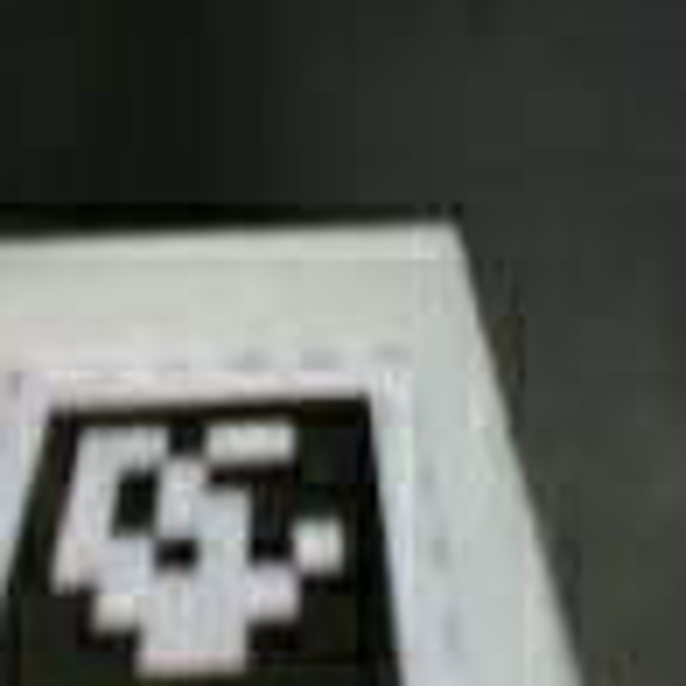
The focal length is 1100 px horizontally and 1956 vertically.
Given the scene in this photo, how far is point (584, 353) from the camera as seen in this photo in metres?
0.141

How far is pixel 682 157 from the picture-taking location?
135 mm

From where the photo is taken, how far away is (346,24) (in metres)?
0.128

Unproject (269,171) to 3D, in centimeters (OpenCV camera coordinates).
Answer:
(-0.9, -1.2, 13.2)

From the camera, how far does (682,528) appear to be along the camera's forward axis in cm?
14.8

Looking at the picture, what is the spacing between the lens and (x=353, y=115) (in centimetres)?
13.1

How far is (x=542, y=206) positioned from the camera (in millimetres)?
136

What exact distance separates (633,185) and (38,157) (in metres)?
0.072

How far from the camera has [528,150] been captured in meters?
0.134

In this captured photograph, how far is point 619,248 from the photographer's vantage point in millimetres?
138

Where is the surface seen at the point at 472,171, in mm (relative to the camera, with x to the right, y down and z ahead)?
(16, -12, 134)

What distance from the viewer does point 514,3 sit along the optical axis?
0.129 m

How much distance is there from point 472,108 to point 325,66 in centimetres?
1.8

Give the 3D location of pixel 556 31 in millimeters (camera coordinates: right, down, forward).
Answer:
(25, -21, 130)
